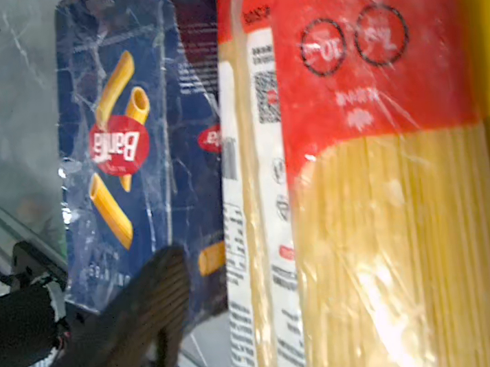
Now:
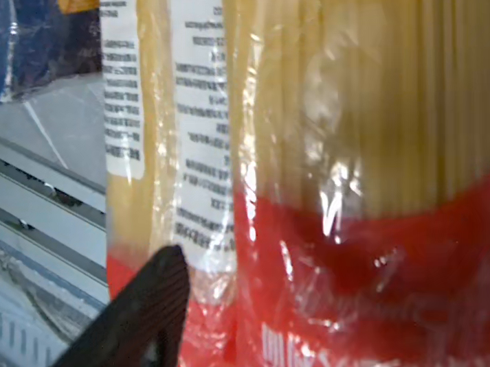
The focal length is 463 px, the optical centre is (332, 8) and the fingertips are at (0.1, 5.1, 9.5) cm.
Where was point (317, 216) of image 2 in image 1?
out of view
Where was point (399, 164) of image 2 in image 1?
out of view
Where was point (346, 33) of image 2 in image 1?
[381, 363]
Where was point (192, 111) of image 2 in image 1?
out of view
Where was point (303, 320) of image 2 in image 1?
out of view
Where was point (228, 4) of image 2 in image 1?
[305, 321]
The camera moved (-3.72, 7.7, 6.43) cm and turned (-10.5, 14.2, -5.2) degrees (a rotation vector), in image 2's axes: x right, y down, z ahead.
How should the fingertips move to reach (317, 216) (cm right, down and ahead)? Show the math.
Same point in image 1: out of view, so can't triangulate
Estimated depth: about 10.8 cm
Right of the camera: about -0.4 cm
Down from the camera: about 4.5 cm
From the fingertips = (right, down, depth) - fingertips = (-0.4, 4.5, 10.8) - (0.1, 5.1, 9.5) = (-0.5, -0.6, 1.3) cm
Between the fingers? maybe
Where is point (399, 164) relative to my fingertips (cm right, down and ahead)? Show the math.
Same point in image 1: out of view, so can't triangulate
Estimated depth: about 10.2 cm
Right of the camera: about 1.5 cm
Down from the camera: about 3.2 cm
From the fingertips = (right, down, depth) - fingertips = (1.5, 3.2, 10.2) - (0.1, 5.1, 9.5) = (1.4, -1.9, 0.7) cm
Between the fingers? maybe
